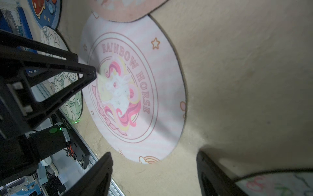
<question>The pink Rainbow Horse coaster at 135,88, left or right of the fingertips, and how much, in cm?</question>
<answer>2.2 centimeters to the left</answer>
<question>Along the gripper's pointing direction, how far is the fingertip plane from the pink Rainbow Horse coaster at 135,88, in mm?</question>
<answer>about 50 millimeters</answer>
